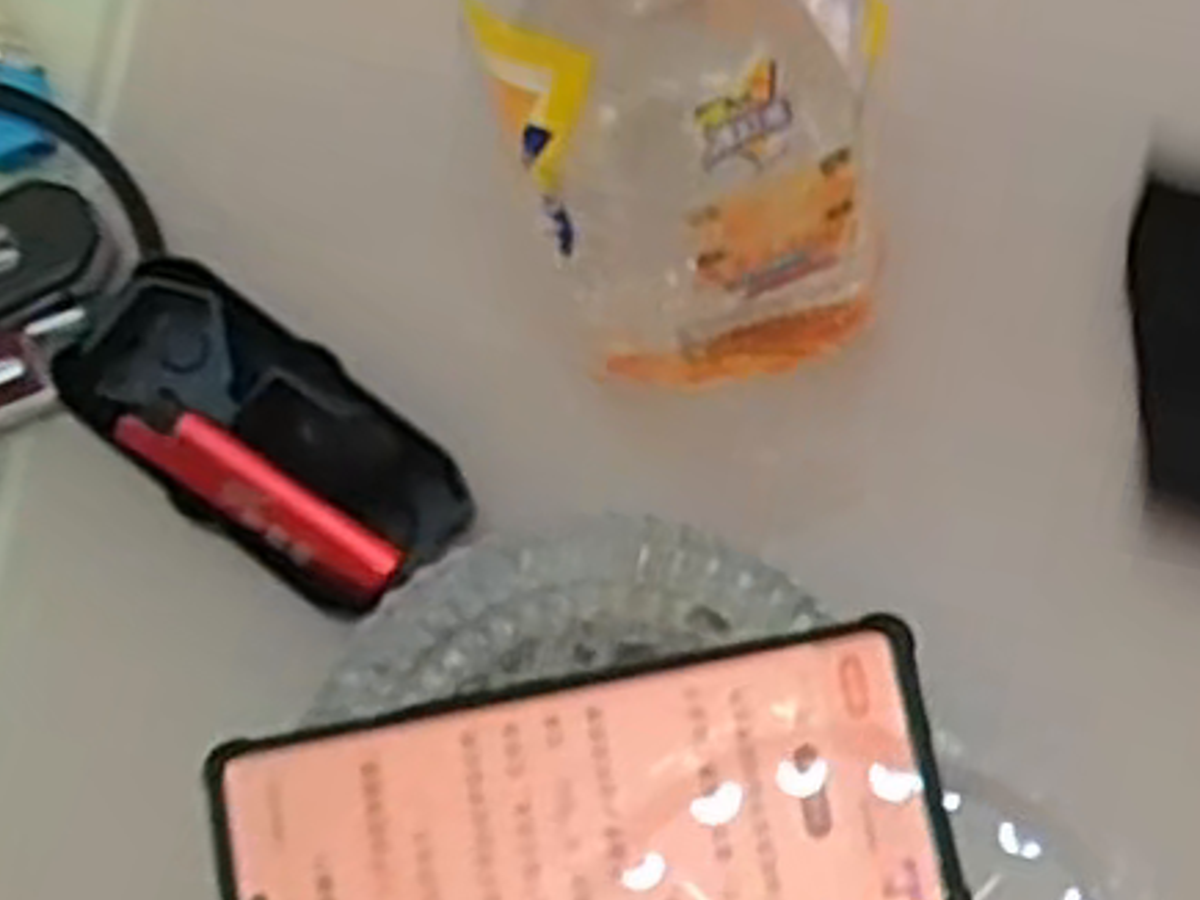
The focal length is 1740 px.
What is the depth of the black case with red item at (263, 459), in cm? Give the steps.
Endpoints: (113, 294), (429, 564)
Actual span: about 10.6 cm
Apparent span = sqrt((429 - 113)^2 + (564 - 294)^2) = 416 px
Distance = focal length * actual span / apparent span = 1740 * 10.6 / 416 = 44.3 cm
